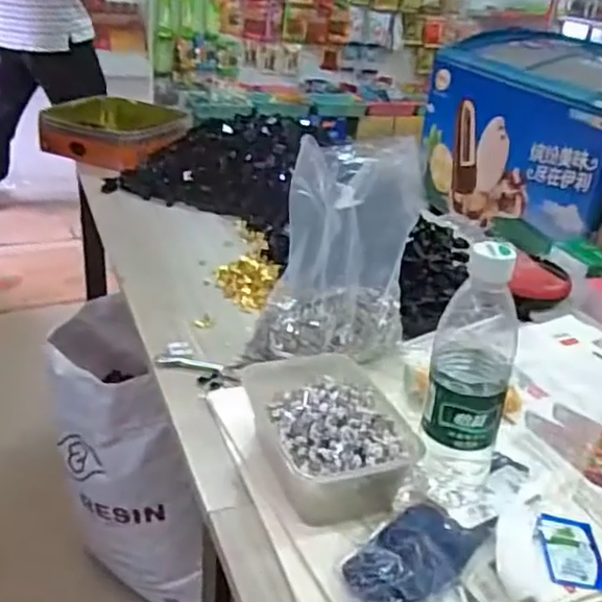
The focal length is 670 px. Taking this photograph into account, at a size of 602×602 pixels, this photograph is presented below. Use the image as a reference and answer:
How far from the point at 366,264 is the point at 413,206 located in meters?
0.08

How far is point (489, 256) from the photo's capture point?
48.5 centimetres

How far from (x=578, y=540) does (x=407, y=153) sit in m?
0.39

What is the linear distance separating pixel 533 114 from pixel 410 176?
198.9 cm

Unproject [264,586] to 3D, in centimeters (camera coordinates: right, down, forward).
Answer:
(-2.7, 20.9, 49.0)

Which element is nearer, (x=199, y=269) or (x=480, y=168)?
(x=199, y=269)

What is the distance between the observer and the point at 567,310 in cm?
89.2

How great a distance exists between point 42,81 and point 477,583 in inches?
101.24

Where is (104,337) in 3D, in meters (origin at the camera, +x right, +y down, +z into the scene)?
(-0.361, 0.067, 1.227)

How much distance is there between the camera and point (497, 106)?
8.513ft

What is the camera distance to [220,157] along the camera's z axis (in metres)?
1.19

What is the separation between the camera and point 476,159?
276.3 centimetres

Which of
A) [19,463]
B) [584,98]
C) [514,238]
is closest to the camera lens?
[19,463]

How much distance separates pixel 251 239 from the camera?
3.420 ft

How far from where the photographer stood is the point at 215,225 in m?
1.09

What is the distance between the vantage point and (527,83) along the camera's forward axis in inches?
96.82

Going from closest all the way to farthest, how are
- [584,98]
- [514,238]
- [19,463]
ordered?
[19,463], [584,98], [514,238]

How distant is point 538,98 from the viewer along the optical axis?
2400mm

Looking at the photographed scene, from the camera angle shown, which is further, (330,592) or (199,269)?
(199,269)

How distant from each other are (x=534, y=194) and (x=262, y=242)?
1.79m

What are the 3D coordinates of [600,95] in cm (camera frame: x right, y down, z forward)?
(98.2, -67.5, 217.1)

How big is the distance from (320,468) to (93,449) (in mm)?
625
